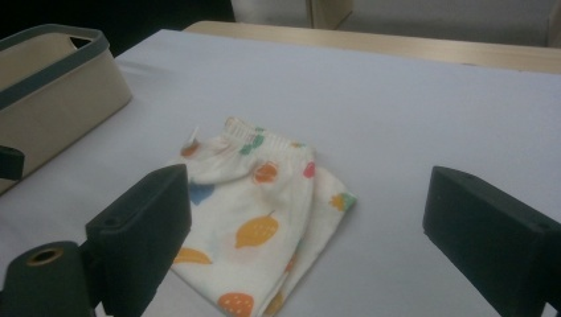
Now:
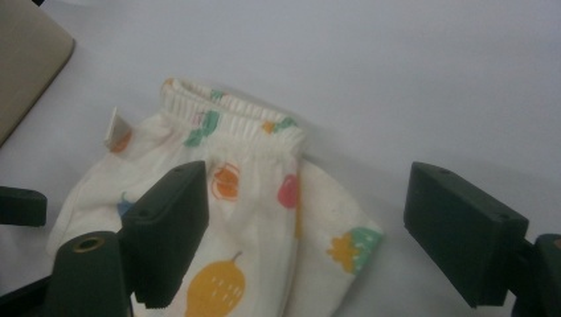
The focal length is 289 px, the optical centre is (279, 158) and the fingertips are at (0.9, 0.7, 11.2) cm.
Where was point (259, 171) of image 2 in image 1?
[291, 163]
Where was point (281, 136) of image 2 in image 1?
[303, 148]
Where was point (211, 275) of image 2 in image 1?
[253, 224]
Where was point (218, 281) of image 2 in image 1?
[259, 226]
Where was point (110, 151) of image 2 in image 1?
[180, 154]
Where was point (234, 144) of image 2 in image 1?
[274, 152]
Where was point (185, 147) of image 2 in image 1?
[239, 154]
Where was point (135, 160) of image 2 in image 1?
[201, 160]
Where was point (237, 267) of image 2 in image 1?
[272, 218]
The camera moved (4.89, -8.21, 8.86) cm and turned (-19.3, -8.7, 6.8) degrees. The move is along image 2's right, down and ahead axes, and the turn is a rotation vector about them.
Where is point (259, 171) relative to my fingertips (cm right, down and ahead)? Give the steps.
Match in image 1: (291, 163)
Lens distortion: small
Without the rotation = (291, 163) rotated by (19.3, 8.7, -6.8) degrees = (332, 57)
Shift in y = 57 - 171 = -114 px
Pixels from centre = 57 - 158 = -101 px
Depth = (focal length × move down - pixels from centre × move ahead) / shift = (289 × (-8.21) - (-101) × 8.86) / (-114) = (-2372.69 - (-894.86)) / (-114) = -1477.83 / (-114) = 13.0 cm
Right of the camera = (x - centre x) × depth / focal length = (259 - 279) × 13.0 / 289 = -0.9 cm
Down from the camera = (y - centre y) × depth / focal length = (171 - 158) × 13.0 / 289 = 0.6 cm
Offset = (right, down, depth) - fingertips = (-0.9, 0.6, 13.0) - (0.9, 0.7, 11.2) = (-1.8, -0.1, 1.8) cm
If I closed now, would that point be between the fingertips? no
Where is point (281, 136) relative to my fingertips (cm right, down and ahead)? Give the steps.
Match in image 1: (303, 148)
Lens distortion: small
Without the rotation = (303, 148) rotated by (19.3, 8.7, -6.8) degrees = (344, 38)
Shift in y = 38 - 136 = -98 px
Pixels from centre = 38 - 158 = -120 px
Depth = (focal length × move down - pixels from centre × move ahead) / shift = (289 × (-8.21) - (-120) × 8.86) / (-98) = (-2372.69 - (-1063.2)) / (-98) = -1309.49 / (-98) = 13.4 cm
Right of the camera = (x - centre x) × depth / focal length = (281 - 279) × 13.4 / 289 = 0.1 cm
Down from the camera = (y - centre y) × depth / focal length = (136 - 158) × 13.4 / 289 = -1.0 cm
Offset = (right, down, depth) - fingertips = (0.1, -1.0, 13.4) - (0.9, 0.7, 11.2) = (-0.8, -1.7, 2.2) cm
If I closed now, would that point be between the fingertips? no
